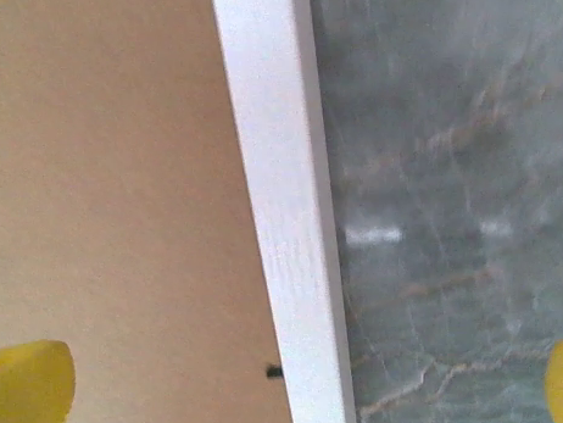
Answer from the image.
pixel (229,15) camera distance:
12 cm.
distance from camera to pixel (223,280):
17 cm.
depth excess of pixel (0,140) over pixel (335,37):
3 cm.
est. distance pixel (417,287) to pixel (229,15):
10 cm.
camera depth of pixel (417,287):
16 cm.
